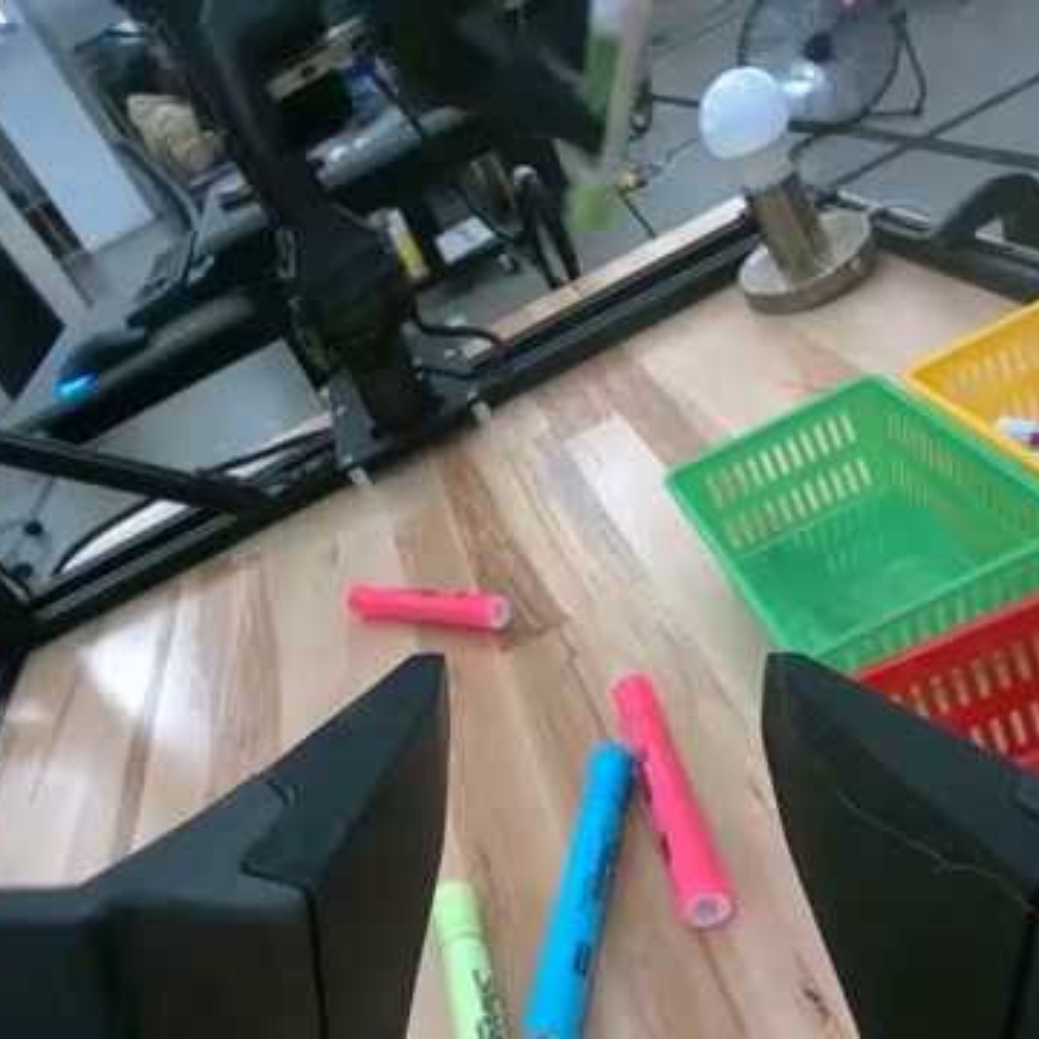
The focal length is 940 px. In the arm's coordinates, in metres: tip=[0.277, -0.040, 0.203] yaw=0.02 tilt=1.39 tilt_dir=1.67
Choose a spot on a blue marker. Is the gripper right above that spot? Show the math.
Blue marker: pixel (567, 953)
Going straight down, the gripper lands: below the picture
Error right in the picture ~ -0.075 m
Error up in the picture ~ 0.110 m
Picture right, in the arm's axes = (cos(yaw), sin(yaw)) = (cos(0.02), sin(0.02)) = (1.000, 0.020)
Picture up, in the arm's axes = (-sin(yaw), cos(yaw)) = (-0.020, 1.000)
Move = error right * picture right + error up * picture up = -0.075 * (1.000, 0.020) + 0.110 * (-0.020, 1.000) = (-0.077, 0.108) m
Goal = tip + move = (0.277, -0.040) + (-0.077, 0.108) = (0.200, 0.068) m
Distance to move = sqrt((-0.077)**2 + 0.108**2) = 0.133 m
Lined up (within 0.02 m)? 0.133 >= 0.02, so no
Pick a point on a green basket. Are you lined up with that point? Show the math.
Green basket: pixel (881, 532)
Going straight down, the gripper lands: below the picture
Error right in the picture ~ 0.088 m
Error up in the picture ~ 0.287 m
Picture right, in the arm's axes = (cos(yaw), sin(yaw)) = (cos(0.02), sin(0.02)) = (1.000, 0.020)
Picture up, in the arm's axes = (-sin(yaw), cos(yaw)) = (-0.020, 1.000)
Move = error right * picture right + error up * picture up = 0.088 * (1.000, 0.020) + 0.287 * (-0.020, 1.000) = (0.082, 0.289) m
Goal = tip + move = (0.277, -0.040) + (0.082, 0.289) = (0.359, 0.249) m
Distance to move = sqrt(0.082**2 + 0.289**2) = 0.300 m
Lined up (within 0.02 m)? 0.300 >= 0.02, so no
